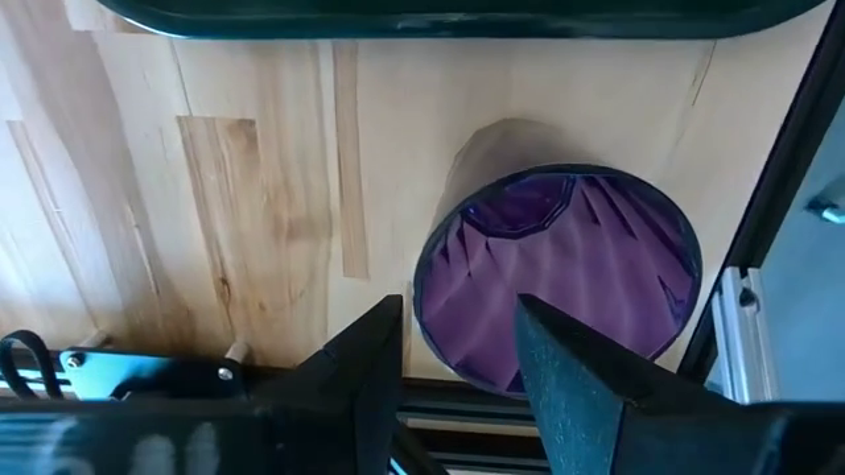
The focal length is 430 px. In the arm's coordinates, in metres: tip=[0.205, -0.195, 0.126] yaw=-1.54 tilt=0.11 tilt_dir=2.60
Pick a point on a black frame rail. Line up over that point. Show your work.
Black frame rail: pixel (780, 198)
Where the gripper would land: (460, 171)
Gap right in the picture ≈ 0.177 m
Gap up in the picture ≈ -0.014 m
Picture right, in the arm's axes = (cos(yaw), sin(yaw)) = (cos(-1.54), sin(-1.54)) = (0.031, -1.000)
Picture up, in the arm's axes = (-sin(yaw), cos(yaw)) = (1.000, 0.031)
Move = gap right * picture right + gap up * picture up = 0.177 * (0.031, -1.000) + (-0.014) * (1.000, 0.031) = (-0.009, -0.177) m
New position = tip + move = (0.205, -0.195) + (-0.009, -0.177) = (0.196, -0.372) m
Distance to move = sqrt((-0.009)^2 + (-0.177)^2) = 0.177 m
Lined up before moving (within 0.02 m)? 0.177 >= 0.02, so no
